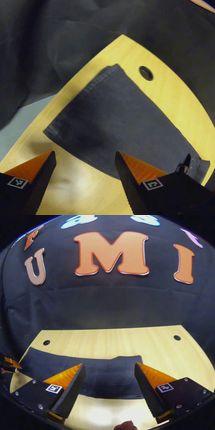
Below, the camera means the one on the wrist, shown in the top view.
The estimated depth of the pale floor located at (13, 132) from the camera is 71.9 cm.
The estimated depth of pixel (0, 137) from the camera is 66.7 cm.
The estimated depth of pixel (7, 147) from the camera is 67.1 cm.
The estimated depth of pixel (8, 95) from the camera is 47.9 cm.
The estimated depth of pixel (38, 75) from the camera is 58.7 cm.
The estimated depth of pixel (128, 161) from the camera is 12.2 cm.
